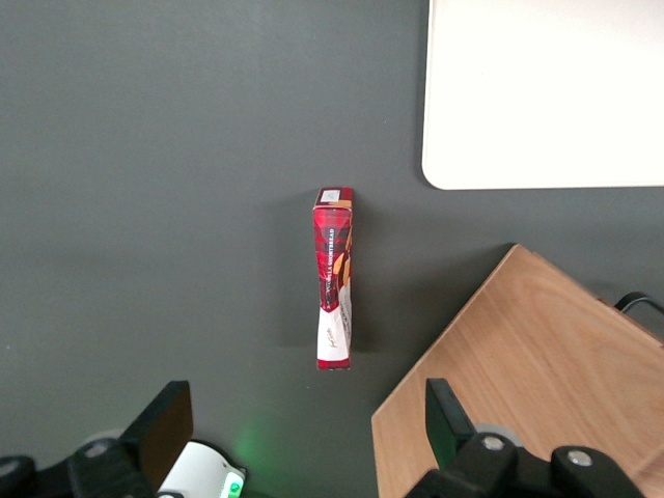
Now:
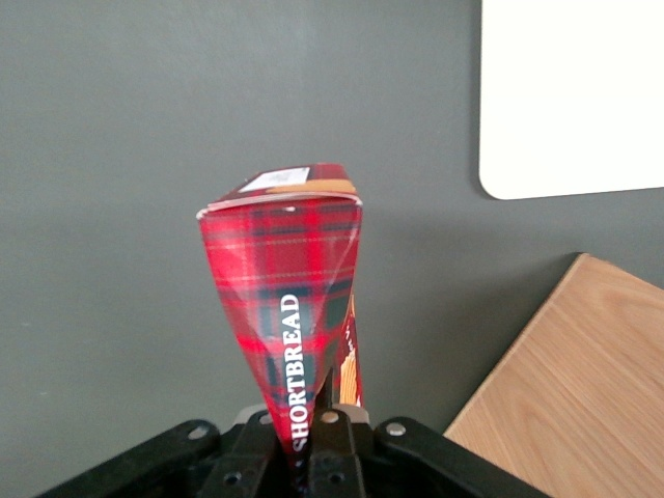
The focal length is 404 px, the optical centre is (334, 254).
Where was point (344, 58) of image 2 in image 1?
[298, 45]
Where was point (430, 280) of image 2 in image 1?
[373, 261]
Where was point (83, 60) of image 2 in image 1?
[45, 28]
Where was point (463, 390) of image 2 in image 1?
[401, 364]
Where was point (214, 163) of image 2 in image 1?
[172, 137]
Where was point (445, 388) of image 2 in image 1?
[385, 361]
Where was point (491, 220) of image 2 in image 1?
[431, 208]
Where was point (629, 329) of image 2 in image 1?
[537, 314]
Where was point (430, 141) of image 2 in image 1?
[376, 130]
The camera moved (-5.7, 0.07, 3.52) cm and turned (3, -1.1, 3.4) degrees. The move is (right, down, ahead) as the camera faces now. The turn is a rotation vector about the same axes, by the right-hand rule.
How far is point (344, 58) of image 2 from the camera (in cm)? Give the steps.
In image 1: (298, 45)
Lens distortion: small
Without the rotation = (298, 45) rotated by (-3, 1.1, -3.4) degrees = (295, 74)
Shift in x = 295 − 344 = -49 px
Pixels from centre = 295 − 334 = -39 px
Depth = (focal length × move right − pixels from centre × move ahead) ÷ shift = (404 × (-5.7) − (-39) × 3.52) ÷ (-49) = (-2302.8 − (-137.28)) ÷ (-49) = -2165.52 ÷ (-49) = 44.2 cm
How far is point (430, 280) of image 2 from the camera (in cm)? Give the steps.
In image 1: (373, 261)
Lens distortion: small
Without the rotation = (373, 261) rotated by (-3, 1.1, -3.4) degrees = (382, 280)
Shift in x = 382 − 430 = -48 px
Pixels from centre = 382 − 334 = 48 px
Depth = (focal length × move right − pixels from centre × move ahead) ÷ shift = (404 × (-5.7) − 48 × 3.52) ÷ (-48) = (-2302.8 − 168.96) ÷ (-48) = -2471.76 ÷ (-48) = 51.5 cm
